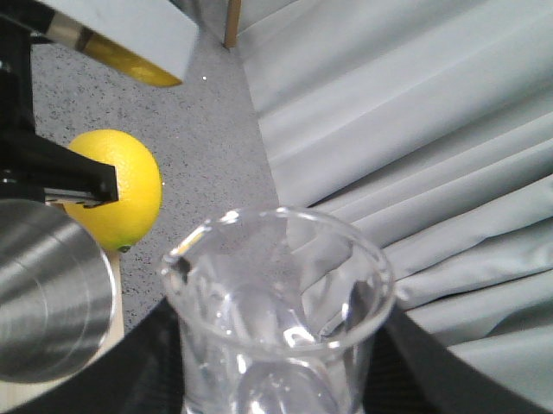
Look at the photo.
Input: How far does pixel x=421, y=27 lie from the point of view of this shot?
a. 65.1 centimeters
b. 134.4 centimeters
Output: a
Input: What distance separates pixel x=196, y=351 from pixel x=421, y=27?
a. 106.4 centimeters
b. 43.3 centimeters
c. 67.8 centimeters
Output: c
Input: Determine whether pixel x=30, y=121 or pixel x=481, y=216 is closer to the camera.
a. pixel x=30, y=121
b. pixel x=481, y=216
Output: a
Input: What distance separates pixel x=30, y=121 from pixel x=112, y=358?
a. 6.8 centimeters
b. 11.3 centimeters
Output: b
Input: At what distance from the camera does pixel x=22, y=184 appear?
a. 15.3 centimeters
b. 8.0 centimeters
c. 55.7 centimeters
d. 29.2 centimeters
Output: a
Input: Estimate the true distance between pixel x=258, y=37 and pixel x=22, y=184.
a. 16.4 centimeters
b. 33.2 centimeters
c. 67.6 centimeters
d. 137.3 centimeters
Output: c
